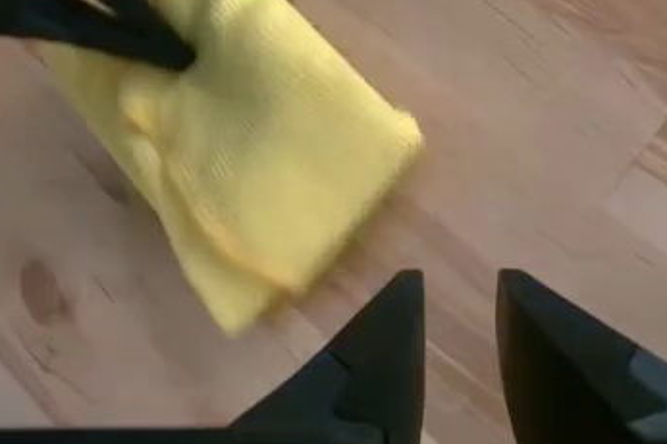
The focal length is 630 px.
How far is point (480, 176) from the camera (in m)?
0.206
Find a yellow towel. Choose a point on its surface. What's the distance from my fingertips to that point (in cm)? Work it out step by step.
Where the fingertips would meet: at (465, 295), depth ≈ 10.9 cm
Yellow towel: at (265, 149), depth ≈ 21.3 cm
Forward = object depth - fingertip depth = 21.3 - 10.9 = 10.4 cm
Right of the fingertips ≈ -5.8 cm
Down from the fingertips ≈ -3.2 cm
Distance = sqrt(forward^2 + right^2 + down^2) = sqrt(10.4^2 + (-5.8)^2 + (-3.2)^2) = 12.3 cm
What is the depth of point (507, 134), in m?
0.207
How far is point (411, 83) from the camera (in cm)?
22.0
